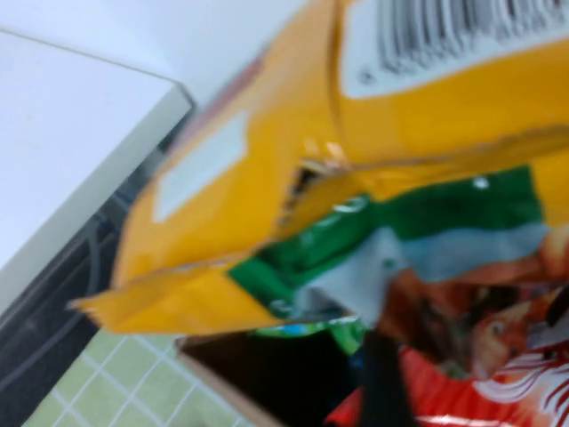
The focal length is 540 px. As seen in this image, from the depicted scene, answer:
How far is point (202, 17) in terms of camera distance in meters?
0.473

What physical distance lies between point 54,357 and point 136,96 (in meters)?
1.058

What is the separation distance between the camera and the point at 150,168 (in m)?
0.679

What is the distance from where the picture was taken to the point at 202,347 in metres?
0.272

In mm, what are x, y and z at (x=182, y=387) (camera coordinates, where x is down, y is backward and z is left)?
(133, -446, 82)

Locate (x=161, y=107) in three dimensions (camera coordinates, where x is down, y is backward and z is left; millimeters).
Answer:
(-133, -608, 136)

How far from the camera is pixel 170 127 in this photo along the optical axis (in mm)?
627

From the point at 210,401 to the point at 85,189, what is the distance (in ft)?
0.886

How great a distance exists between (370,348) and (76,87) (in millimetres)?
658

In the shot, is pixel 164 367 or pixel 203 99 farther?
pixel 203 99

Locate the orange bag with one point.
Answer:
(267, 170)

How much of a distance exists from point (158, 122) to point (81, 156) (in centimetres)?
9.2

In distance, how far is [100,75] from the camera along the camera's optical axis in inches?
26.22

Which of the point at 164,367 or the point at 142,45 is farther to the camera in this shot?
the point at 142,45

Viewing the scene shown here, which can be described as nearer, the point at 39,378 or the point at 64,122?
the point at 64,122

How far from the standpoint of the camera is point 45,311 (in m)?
1.546

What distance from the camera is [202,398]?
433 mm

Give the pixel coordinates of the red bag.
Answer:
(480, 400)

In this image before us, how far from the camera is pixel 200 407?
1.406 feet
